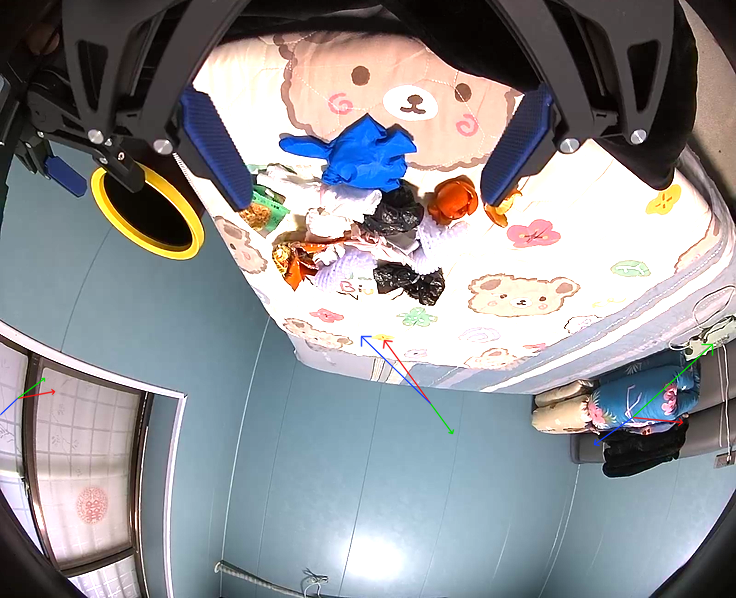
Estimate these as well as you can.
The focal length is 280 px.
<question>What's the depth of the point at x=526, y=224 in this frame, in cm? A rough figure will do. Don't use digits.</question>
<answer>Thirty-two centimetres.</answer>
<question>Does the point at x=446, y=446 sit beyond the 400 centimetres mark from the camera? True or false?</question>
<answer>False.</answer>
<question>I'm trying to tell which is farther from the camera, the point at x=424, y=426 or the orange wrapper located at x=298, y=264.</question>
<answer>The point at x=424, y=426.</answer>
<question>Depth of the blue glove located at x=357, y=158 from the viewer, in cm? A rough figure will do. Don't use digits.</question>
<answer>Twenty-five centimetres.</answer>
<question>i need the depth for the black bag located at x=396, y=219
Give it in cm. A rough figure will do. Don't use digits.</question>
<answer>Thirty centimetres.</answer>
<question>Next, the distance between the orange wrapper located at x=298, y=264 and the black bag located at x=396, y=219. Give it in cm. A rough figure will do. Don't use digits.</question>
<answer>Eighteen centimetres.</answer>
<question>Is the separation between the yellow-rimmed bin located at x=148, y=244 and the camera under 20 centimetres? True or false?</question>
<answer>False.</answer>
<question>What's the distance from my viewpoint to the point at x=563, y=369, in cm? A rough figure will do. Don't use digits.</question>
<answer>One hundred ten centimetres.</answer>
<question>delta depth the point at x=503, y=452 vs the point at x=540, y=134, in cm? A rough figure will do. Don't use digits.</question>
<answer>One hundred fifty-eight centimetres.</answer>
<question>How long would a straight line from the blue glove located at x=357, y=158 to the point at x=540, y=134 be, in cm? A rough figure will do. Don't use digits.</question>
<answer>Twenty-two centimetres.</answer>
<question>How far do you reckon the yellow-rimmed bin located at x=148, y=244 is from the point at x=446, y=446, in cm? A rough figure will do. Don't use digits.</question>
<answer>One hundred ninety-seven centimetres.</answer>
